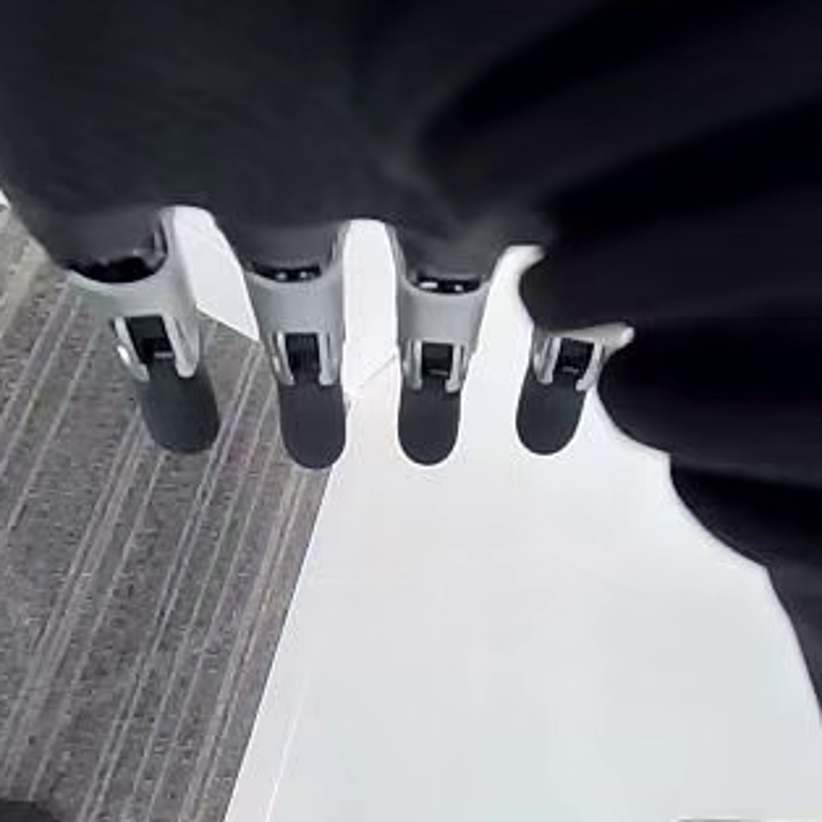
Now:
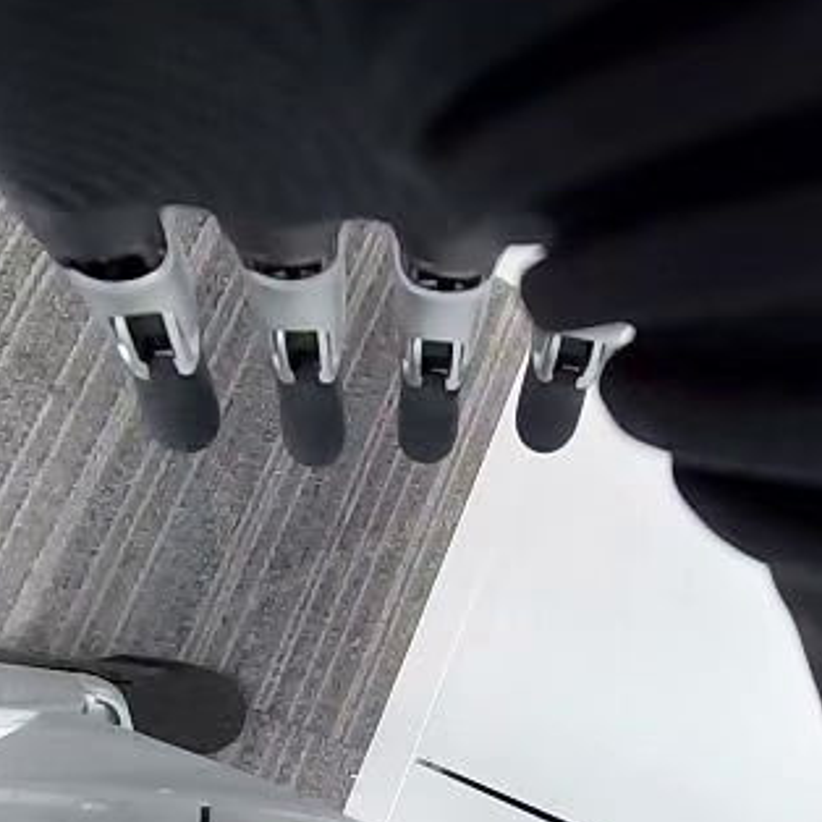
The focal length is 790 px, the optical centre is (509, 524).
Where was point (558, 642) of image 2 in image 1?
[389, 709]
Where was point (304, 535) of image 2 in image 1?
[120, 638]
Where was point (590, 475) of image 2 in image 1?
[409, 541]
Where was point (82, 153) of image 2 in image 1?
on the gripper
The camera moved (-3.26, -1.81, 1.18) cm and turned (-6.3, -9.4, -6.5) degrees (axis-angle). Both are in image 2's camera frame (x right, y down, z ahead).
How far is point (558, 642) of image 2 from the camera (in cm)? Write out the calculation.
Match in image 1: (389, 709)
Lens distortion: small
With the camera's turn undone = (389, 709) rotated by (6.3, 9.4, 6.5) degrees = (506, 611)
Parallax in x = 506 - 558 = -52 px
Pixels from centre = 506 - 509 = -3 px
Depth = (focal length * move right - pixels from centre * move ahead) / parallax = (790 * (-3.26) - (-3) * 1.18) / (-52) = (-2575.4 - (-3.54)) / (-52) = -2571.86 / (-52) = 49.5 cm
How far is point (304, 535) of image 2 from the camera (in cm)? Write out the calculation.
Match in image 1: (120, 638)
Lens distortion: small
With the camera's turn undone = (120, 638) rotated by (6.3, 9.4, 6.5) degrees = (267, 511)
Parallax in x = 267 - 304 = -37 px
Pixels from centre = 267 - 509 = -242 px
Depth = (focal length * move right - pixels from centre * move ahead) / parallax = (790 * (-3.26) - (-242) * 1.18) / (-37) = (-2575.4 - (-285.56)) / (-37) = -2289.84 / (-37) = 61.9 cm
